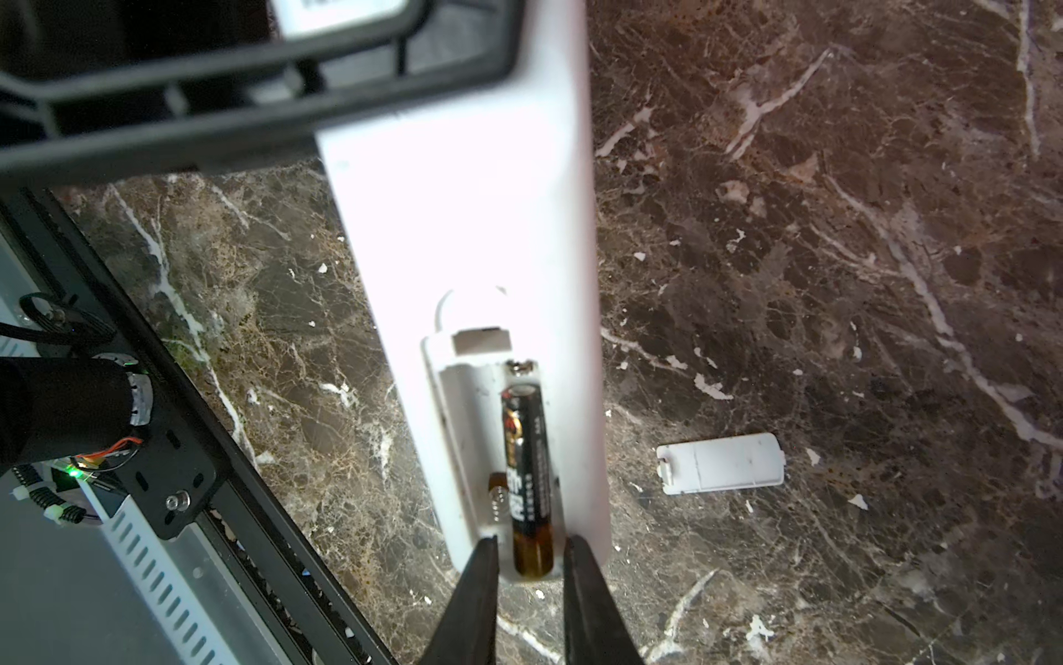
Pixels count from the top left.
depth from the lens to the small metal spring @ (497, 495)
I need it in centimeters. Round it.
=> Roughly 10 centimeters from the viewpoint.
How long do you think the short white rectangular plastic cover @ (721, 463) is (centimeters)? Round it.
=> 6 centimeters or so.
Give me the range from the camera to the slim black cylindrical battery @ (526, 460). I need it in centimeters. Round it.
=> It's roughly 9 centimeters from the lens.
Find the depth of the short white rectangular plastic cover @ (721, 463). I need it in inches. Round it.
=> Approximately 8 inches.
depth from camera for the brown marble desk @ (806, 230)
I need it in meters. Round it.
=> Approximately 0.20 meters.
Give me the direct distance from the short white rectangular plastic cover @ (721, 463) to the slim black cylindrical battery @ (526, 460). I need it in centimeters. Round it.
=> That's roughly 16 centimeters.
